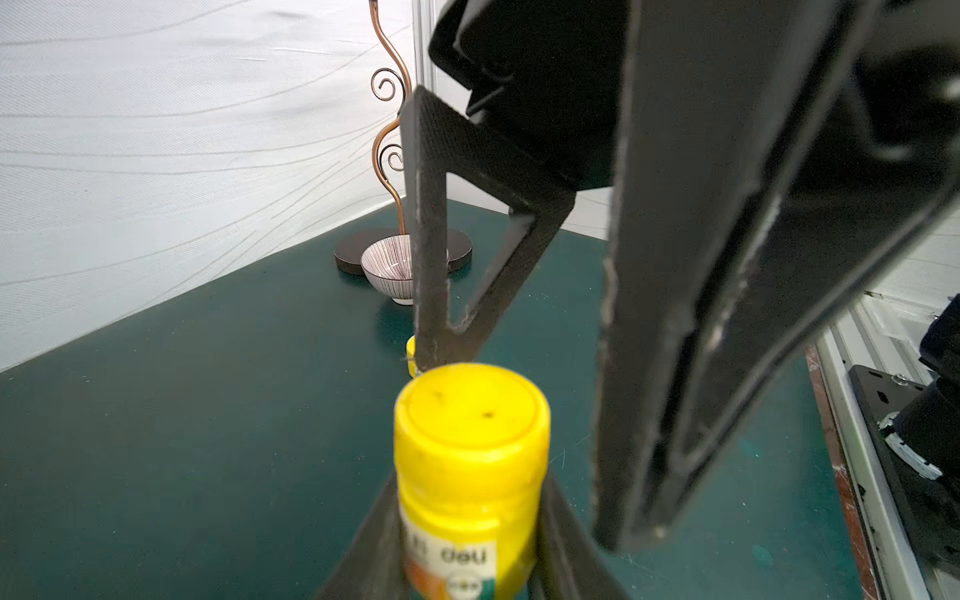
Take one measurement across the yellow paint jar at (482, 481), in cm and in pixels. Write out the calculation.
Actual size ~ 2.9 cm
Edge pixels: (398, 481), (542, 481)
Size in the image = 542 - 398 = 144 px
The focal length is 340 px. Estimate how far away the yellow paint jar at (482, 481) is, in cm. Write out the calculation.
Distance = focal length * actual size / size in the image = 340 * 2.9 / 144 = 6.8 cm
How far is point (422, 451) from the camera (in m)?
0.06
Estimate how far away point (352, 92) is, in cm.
59.2
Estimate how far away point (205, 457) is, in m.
0.28
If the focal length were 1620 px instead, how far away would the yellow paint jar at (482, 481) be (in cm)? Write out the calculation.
Distance = focal length * actual size / size in the image = 1620 * 2.9 / 144 = 32.6 cm
